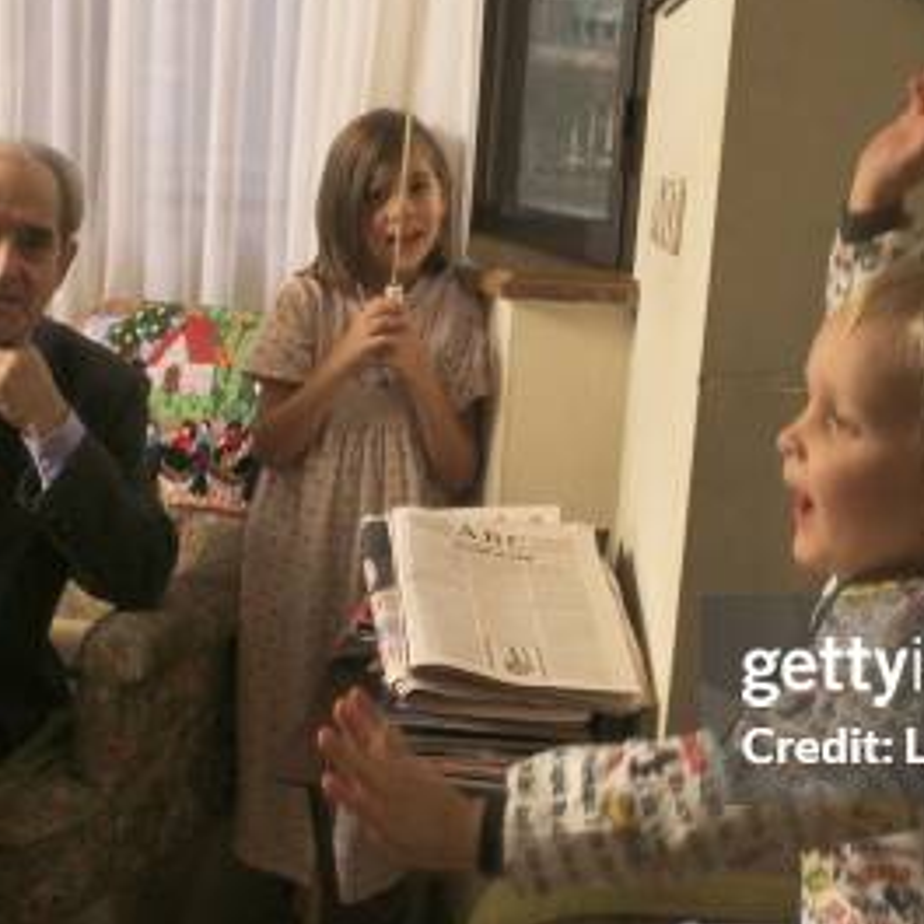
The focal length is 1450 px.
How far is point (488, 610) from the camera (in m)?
1.49
